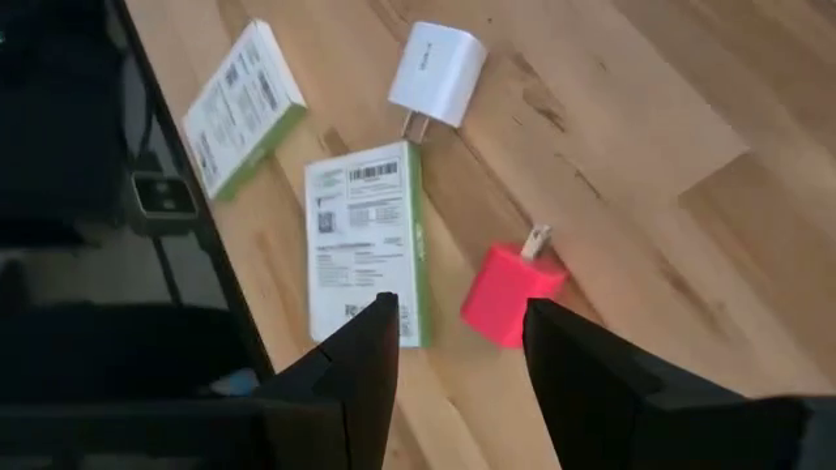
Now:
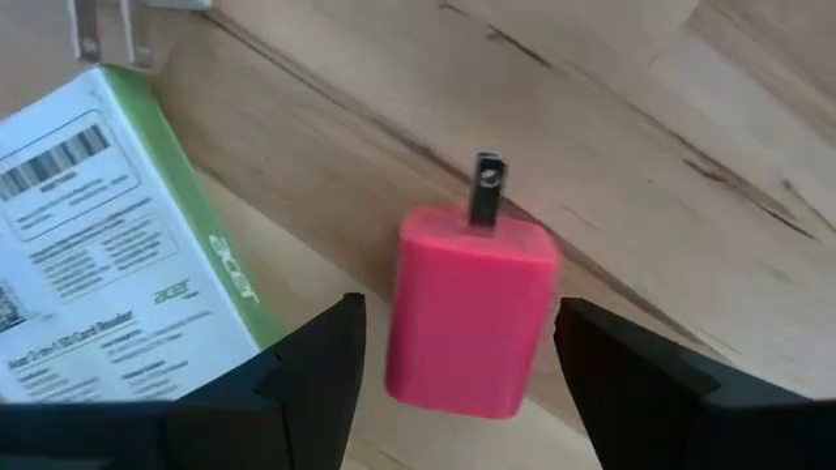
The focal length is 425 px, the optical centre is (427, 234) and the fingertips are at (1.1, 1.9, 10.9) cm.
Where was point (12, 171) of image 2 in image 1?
[359, 170]
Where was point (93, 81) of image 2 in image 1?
[402, 145]
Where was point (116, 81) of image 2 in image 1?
[410, 147]
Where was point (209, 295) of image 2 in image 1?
[405, 248]
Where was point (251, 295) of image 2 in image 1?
[422, 256]
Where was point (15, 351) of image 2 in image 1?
[322, 243]
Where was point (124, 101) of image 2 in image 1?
[409, 156]
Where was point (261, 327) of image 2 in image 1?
[419, 273]
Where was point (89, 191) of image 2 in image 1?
[380, 187]
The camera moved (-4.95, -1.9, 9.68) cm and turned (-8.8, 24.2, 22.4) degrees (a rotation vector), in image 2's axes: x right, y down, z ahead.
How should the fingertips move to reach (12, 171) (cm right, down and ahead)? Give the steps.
Match in image 1: (359, 170)
Lens distortion: small
With the camera's turn undone = (359, 170) rotated by (8.8, -24.2, -22.4) degrees = (106, 161)
Disparity in x = 106 − 12 = 94 px
Pixels from centre = 106 − 427 = -321 px
Depth = (focal length × move right − pixels from centre × move ahead) / disparity = (425 × (-4.95) − (-321) × 9.68) / 94 = (-2103.75 − (-3107.28)) / 94 = 1003.53 / 94 = 10.7 cm
Right of the camera ≈ -10.6 cm
Down from the camera ≈ -1.6 cm
From the fingertips = (right, down, depth) − fingertips = (-10.6, -1.6, 10.7) − (1.1, 1.9, 10.9) = (-11.7, -3.5, -0.2) cm
Between the fingers? no
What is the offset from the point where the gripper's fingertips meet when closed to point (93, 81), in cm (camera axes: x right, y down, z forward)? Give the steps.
Match in image 1: (402, 145)
Lens distortion: too large to triangulate
Depth by eye ≈ 9.7 cm
Right of the camera = (x − centre x) × depth / focal length = (93 − 427) × 9.7 / 425 = -7.6 cm
Down from the camera = (y − centre y) × depth / focal length = (81 − 234) × 9.7 / 425 = -3.5 cm
From the fingertips = (right, down, depth) − fingertips = (-7.6, -3.5, 9.7) − (1.1, 1.9, 10.9) = (-8.7, -5.4, -1.2) cm
Between the fingers? no
